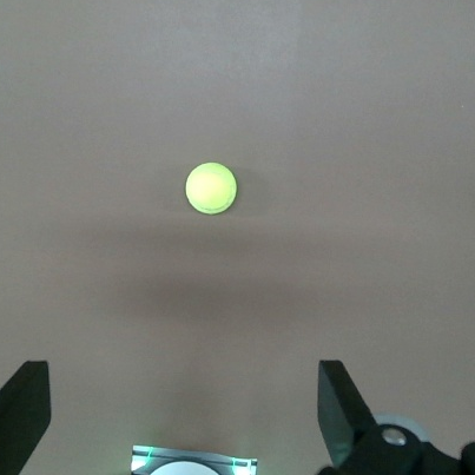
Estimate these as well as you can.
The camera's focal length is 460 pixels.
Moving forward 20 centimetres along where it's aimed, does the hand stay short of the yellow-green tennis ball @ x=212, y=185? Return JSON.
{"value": true}

